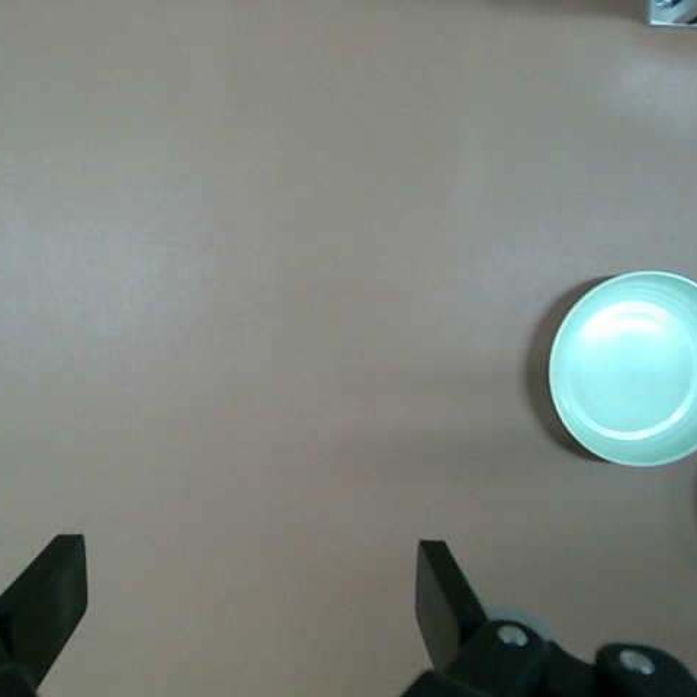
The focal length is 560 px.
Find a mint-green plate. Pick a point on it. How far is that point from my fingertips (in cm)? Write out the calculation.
Where the fingertips would meet: pixel (252, 567), depth ≈ 16.4 cm
Mint-green plate: pixel (646, 366), depth ≈ 58.7 cm
Forward = object depth - fingertip depth = 58.7 - 16.4 = 42.3 cm
Right of the fingertips ≈ 38.8 cm
Down from the fingertips ≈ -5.0 cm
Distance = √(forward² + right² + down²) = √(42.3² + 38.8² + (-5.0)²) = 57.6 cm
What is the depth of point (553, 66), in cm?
57.2
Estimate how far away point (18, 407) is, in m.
0.58
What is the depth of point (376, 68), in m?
0.57
